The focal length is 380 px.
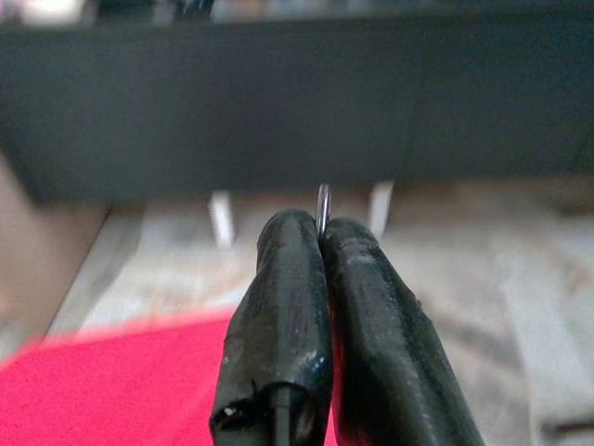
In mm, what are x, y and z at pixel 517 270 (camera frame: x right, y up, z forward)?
(534, -122, 889)

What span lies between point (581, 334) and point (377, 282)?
3.070 feet

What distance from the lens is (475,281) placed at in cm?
87.0

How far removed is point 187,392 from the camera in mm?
219

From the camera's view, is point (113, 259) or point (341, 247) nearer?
point (341, 247)

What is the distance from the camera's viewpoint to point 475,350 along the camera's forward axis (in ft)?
2.44

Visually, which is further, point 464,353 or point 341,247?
point 464,353

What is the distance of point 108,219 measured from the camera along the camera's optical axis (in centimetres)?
110.4

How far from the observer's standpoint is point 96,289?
895 millimetres

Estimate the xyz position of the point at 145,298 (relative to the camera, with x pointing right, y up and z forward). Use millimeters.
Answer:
(-347, -183, 868)

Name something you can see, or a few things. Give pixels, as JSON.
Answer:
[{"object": "thin metal ring", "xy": [323, 200]}]

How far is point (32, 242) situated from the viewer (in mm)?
781

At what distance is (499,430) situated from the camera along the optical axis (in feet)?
2.06

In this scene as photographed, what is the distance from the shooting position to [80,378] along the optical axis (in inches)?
9.01

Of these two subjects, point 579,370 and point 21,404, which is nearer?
point 21,404

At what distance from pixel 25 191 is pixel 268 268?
2.950 feet

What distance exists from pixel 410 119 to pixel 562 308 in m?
0.54

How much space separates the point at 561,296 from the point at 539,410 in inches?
11.55
